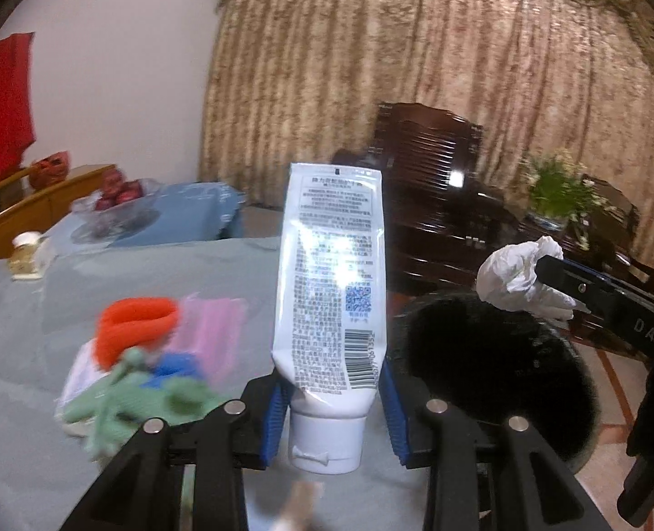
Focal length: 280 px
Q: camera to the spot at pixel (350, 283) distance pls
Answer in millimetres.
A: around 109mm
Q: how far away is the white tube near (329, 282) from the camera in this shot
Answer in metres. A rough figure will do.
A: around 0.11m
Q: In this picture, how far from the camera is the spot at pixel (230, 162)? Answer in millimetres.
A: around 2193mm
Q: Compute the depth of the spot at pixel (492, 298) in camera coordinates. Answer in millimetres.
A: around 151mm
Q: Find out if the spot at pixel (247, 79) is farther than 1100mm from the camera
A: yes
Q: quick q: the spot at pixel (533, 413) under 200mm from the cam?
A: no
